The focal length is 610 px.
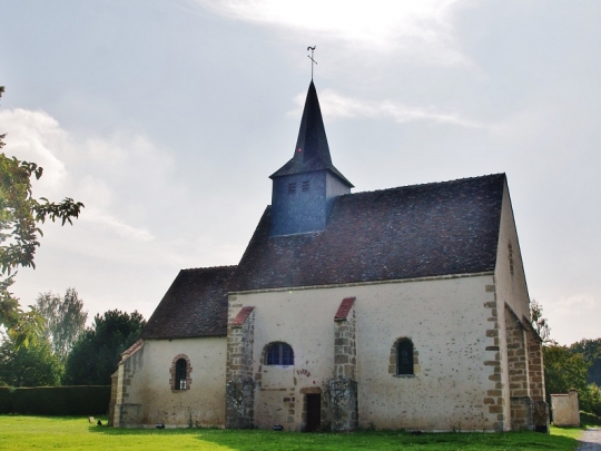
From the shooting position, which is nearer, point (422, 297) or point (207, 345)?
point (422, 297)

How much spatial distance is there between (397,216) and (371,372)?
680 cm

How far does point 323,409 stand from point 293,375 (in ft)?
6.21

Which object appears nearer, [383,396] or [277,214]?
[383,396]

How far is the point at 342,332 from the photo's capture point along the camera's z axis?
22756 millimetres

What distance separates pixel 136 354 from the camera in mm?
28872

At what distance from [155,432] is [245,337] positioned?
5172mm

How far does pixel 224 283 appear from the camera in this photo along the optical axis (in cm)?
3103

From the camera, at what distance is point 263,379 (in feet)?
82.0

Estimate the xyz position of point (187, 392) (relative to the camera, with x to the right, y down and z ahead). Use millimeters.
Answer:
(-5100, 7537, 27453)

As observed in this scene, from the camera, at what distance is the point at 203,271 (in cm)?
3272

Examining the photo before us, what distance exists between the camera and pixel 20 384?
48.2 metres

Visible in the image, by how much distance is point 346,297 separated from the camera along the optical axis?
78.6 feet

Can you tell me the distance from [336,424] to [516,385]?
654cm

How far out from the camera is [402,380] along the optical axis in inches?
878

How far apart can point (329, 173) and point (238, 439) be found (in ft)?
44.4

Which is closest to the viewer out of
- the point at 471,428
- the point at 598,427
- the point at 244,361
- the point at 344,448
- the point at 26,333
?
the point at 26,333

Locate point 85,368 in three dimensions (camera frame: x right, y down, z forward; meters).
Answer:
(-14.94, 9.88, 42.09)

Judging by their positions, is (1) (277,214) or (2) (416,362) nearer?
(2) (416,362)

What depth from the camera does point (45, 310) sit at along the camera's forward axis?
220 ft

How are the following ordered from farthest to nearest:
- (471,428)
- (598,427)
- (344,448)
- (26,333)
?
(598,427)
(471,428)
(344,448)
(26,333)

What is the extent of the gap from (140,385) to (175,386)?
6.43 ft

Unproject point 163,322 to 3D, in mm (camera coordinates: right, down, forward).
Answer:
(-6741, 4748, 29807)
